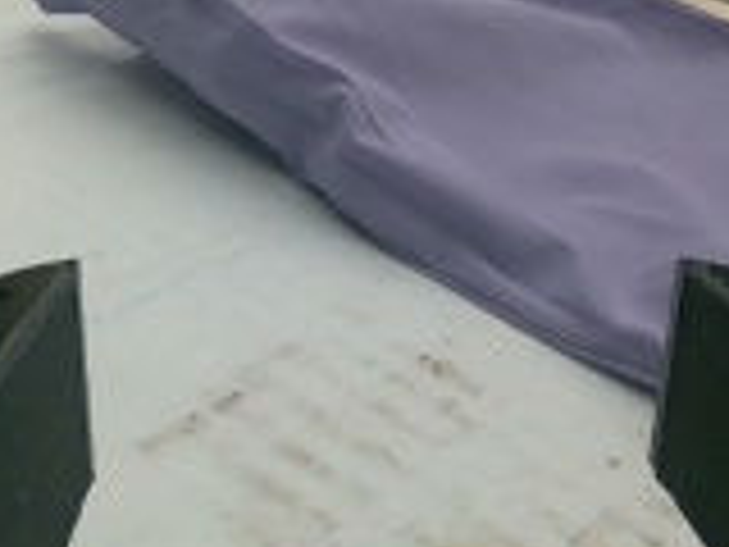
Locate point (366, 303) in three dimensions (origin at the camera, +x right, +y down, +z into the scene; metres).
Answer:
(0.000, 0.007, 0.241)

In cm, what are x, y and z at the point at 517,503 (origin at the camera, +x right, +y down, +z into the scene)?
(2.9, 4.5, 19.2)

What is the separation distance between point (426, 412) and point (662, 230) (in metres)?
0.10

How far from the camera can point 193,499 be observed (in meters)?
0.18

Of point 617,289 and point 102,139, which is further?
point 102,139

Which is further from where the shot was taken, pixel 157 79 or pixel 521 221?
pixel 157 79

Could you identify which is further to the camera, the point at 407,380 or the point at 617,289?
the point at 617,289

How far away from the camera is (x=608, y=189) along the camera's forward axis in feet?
0.96

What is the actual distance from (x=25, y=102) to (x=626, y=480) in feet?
0.69

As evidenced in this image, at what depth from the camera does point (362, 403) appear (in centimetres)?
21.0

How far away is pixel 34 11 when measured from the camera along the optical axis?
0.37m

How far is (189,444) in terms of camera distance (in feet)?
0.63

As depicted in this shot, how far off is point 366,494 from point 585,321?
0.08 metres

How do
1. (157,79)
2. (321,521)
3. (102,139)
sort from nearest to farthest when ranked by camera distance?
(321,521), (102,139), (157,79)

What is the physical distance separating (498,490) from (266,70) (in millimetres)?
147

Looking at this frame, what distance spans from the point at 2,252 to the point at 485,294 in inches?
4.67

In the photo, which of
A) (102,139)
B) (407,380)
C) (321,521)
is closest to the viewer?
(321,521)

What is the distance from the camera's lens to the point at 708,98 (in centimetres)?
35.6

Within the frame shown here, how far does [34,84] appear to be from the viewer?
31.7cm

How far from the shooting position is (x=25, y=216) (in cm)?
25.0

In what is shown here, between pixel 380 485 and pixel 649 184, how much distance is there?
15.0 cm

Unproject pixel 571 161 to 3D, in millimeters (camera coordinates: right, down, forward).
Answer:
(60, -32, 298)

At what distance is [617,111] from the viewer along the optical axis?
33.6 centimetres
